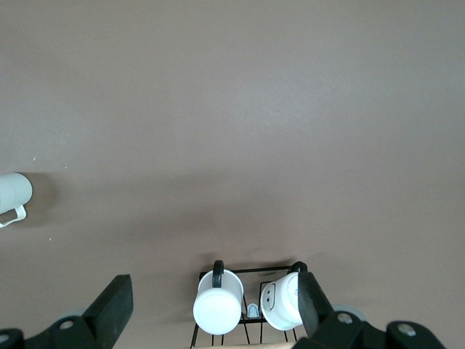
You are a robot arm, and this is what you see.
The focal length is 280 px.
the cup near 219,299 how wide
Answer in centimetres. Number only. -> 8.0
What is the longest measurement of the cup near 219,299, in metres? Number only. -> 0.119
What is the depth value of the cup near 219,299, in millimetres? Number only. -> 492
